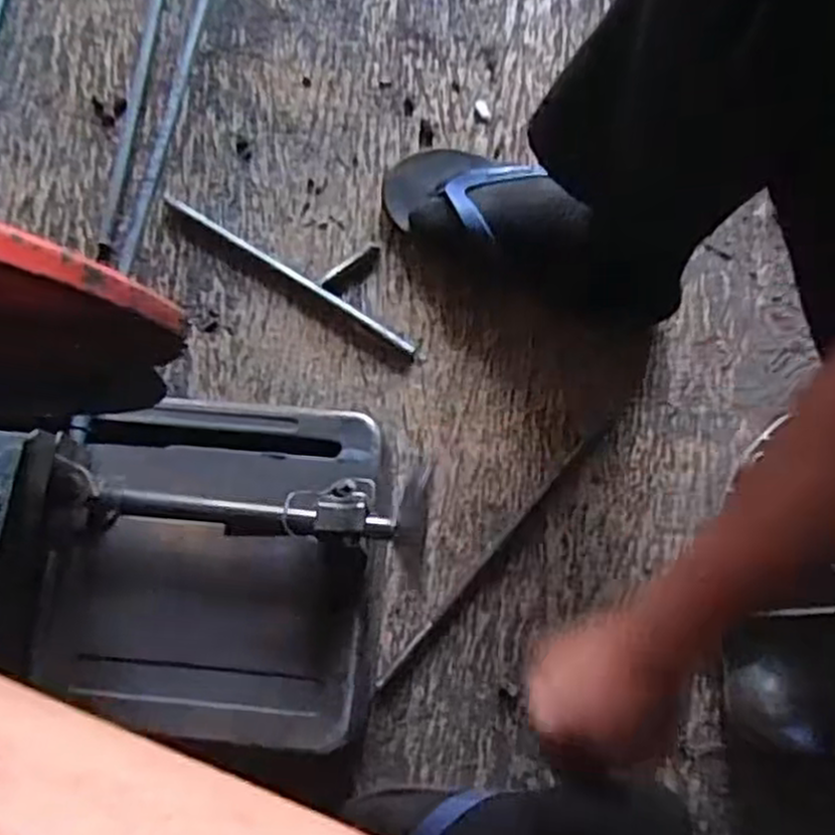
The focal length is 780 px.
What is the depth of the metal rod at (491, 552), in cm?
64.8
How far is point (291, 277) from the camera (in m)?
0.702
